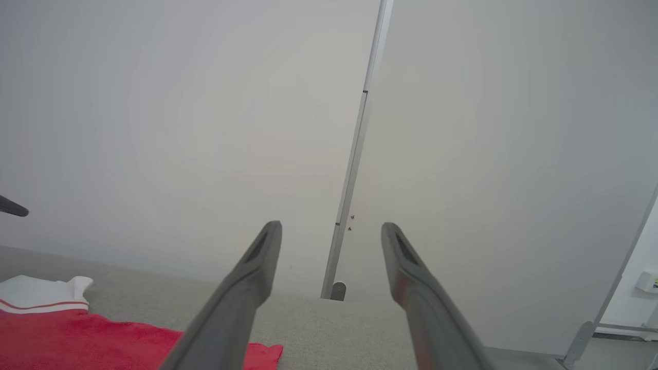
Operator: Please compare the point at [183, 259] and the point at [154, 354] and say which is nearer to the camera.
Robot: the point at [154, 354]
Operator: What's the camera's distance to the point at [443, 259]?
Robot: approximately 745 millimetres
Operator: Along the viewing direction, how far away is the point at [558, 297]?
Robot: approximately 795 millimetres
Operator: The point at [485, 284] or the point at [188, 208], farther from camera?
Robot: the point at [485, 284]
